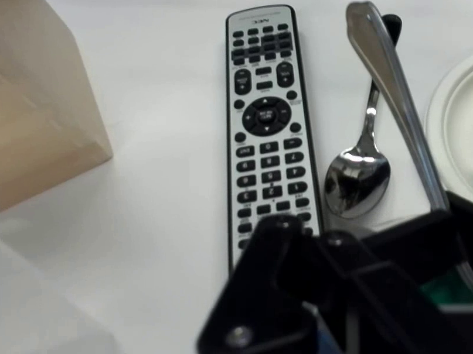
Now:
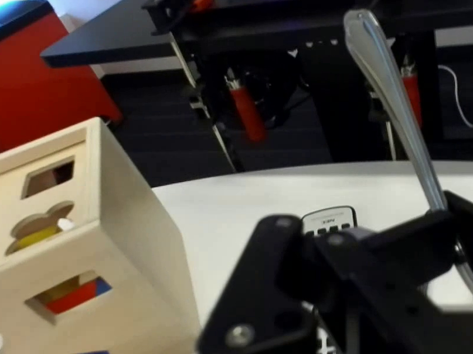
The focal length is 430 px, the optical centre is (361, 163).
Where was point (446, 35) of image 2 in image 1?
out of view
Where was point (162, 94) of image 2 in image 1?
out of view
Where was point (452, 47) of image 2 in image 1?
out of view
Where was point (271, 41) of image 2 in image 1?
out of view
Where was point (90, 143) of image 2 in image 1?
out of view
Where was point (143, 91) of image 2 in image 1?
out of view
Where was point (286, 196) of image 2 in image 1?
out of view
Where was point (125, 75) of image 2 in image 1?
out of view
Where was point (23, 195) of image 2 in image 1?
out of view
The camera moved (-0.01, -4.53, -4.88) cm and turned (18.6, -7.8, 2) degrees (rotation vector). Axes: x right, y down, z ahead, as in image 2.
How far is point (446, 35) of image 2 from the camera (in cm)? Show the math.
In image 1: out of view, so can't triangulate
Depth by eye ≈ 210.4 cm
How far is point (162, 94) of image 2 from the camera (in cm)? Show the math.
In image 1: out of view, so can't triangulate
Depth by eye ≈ 244.6 cm
